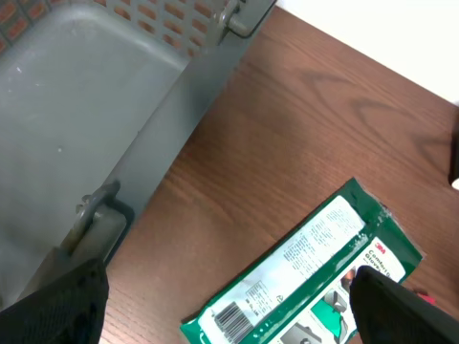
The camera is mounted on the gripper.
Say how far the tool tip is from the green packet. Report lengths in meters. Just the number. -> 0.294
